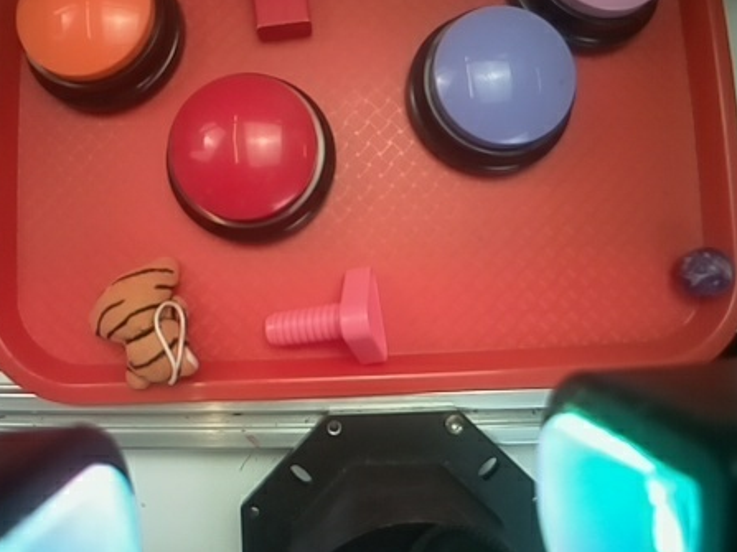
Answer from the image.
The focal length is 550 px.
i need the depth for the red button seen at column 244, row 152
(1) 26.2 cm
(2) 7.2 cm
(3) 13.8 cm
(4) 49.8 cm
(1) 26.2 cm
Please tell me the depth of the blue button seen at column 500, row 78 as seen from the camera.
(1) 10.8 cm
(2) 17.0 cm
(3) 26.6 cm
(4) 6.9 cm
(3) 26.6 cm
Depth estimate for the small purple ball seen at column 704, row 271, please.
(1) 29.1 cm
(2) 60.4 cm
(1) 29.1 cm
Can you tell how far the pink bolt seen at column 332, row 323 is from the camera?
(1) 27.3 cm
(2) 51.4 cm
(1) 27.3 cm
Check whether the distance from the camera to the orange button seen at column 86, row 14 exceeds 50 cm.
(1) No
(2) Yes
(1) No
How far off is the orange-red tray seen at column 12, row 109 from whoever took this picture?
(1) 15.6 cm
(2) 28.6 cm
(2) 28.6 cm
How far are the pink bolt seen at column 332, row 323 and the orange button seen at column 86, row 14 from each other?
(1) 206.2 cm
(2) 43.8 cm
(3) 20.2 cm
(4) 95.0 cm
(3) 20.2 cm
